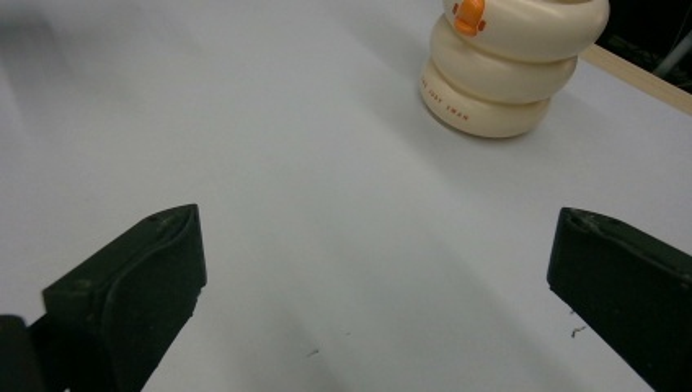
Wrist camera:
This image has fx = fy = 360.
depth reading for the point at (x=257, y=236):
21cm
farther from lens, the point at (x=51, y=66) or the point at (x=457, y=66):
the point at (x=51, y=66)
lens-to-point at (x=93, y=183) distance:
22cm
